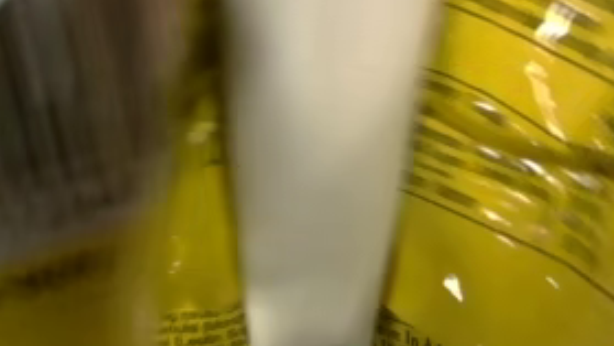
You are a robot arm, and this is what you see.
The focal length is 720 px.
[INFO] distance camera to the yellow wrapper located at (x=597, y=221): 8.4 centimetres
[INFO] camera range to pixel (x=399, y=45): 8.1 centimetres
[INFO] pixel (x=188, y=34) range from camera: 8.1 centimetres
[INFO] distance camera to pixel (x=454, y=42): 8.4 centimetres
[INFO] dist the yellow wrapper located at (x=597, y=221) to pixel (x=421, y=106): 2.5 centimetres
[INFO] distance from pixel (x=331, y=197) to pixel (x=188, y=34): 2.5 centimetres
